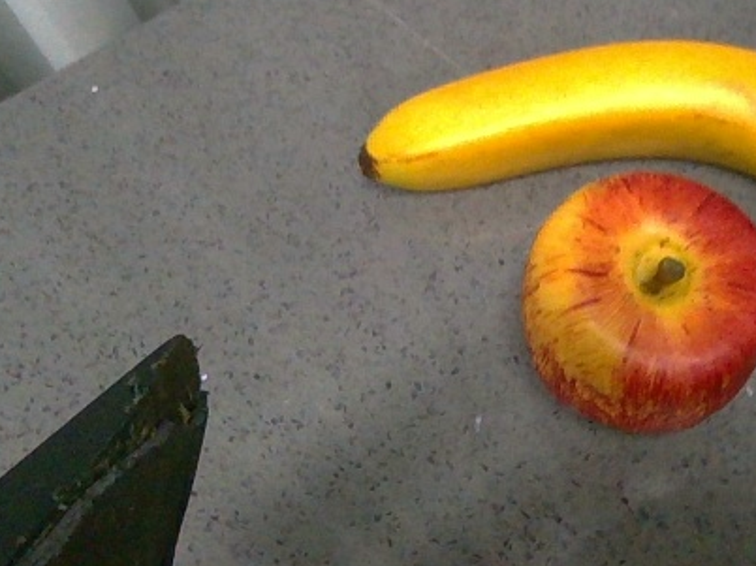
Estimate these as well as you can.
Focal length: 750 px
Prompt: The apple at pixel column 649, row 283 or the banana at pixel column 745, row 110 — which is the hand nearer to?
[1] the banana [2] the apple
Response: 2

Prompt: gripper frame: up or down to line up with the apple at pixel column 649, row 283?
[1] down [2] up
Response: 1

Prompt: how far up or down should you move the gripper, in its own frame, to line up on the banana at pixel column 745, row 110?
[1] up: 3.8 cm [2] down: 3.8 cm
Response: 2

